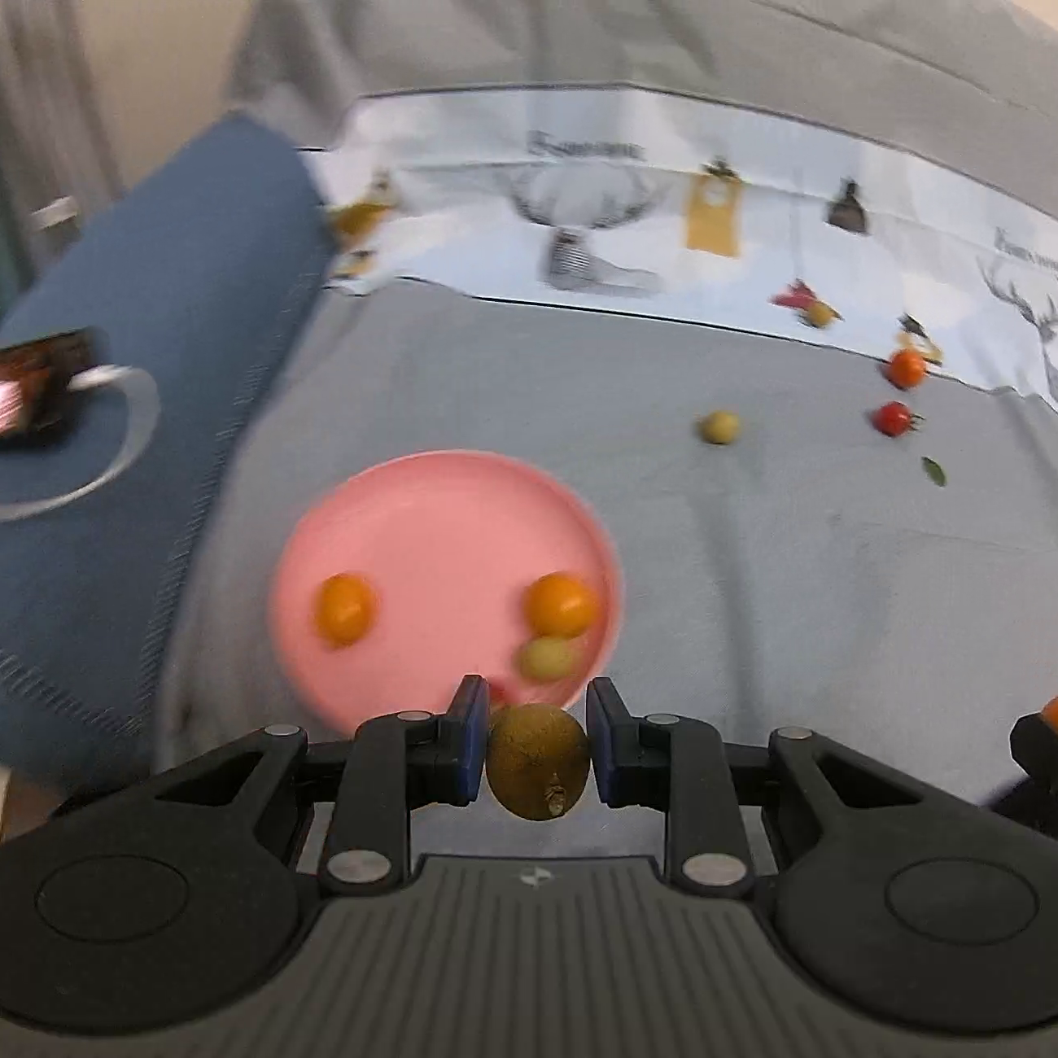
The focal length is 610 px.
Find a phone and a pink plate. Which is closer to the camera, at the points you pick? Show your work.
Phone: at (34, 405), depth ≈ 21.9 cm
Pink plate: at (450, 534), depth ≈ 38.0 cm
Comparison: 21.9 < 38.0
Closer to the camera: phone
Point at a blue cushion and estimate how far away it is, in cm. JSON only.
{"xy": [38, 626], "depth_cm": 20.7}
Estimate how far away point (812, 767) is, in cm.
8.2
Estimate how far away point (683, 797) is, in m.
0.076
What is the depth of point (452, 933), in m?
0.050
